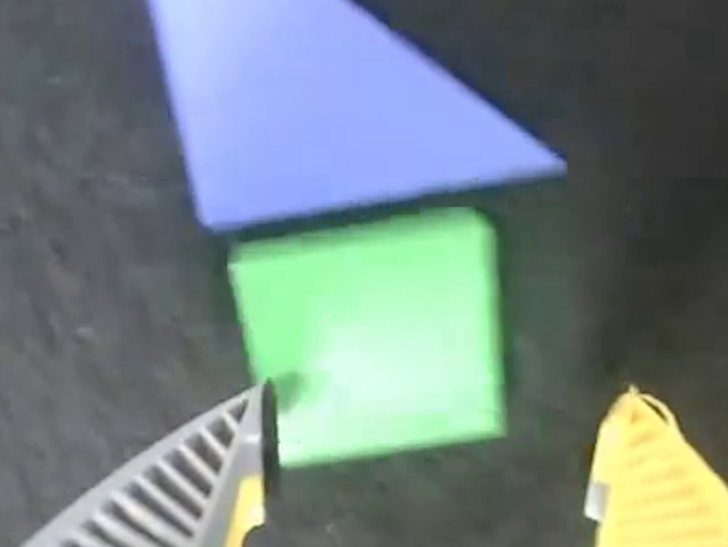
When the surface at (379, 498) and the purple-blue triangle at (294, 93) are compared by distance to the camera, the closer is the purple-blue triangle at (294, 93).
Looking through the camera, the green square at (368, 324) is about 125 mm away.
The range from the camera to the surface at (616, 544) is 96 mm.
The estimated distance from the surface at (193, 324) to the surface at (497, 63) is 61 mm.
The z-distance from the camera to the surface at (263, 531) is 150 mm.
